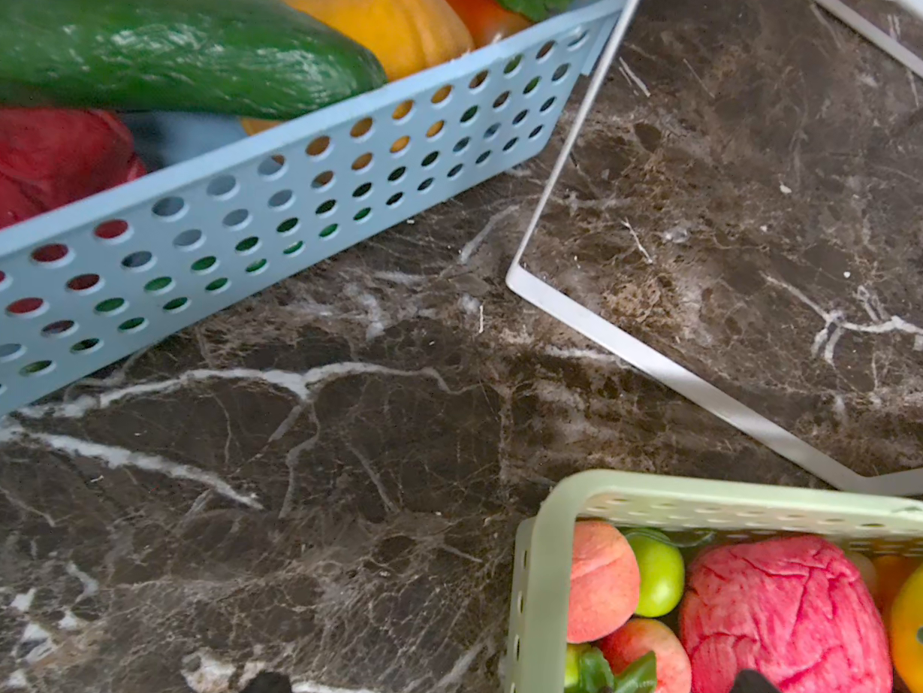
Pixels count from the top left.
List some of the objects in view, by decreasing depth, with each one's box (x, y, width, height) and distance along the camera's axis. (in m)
1. green lime: [629, 534, 56, 84], 0.187 m
2. pink peach: [567, 521, 74, 122], 0.165 m

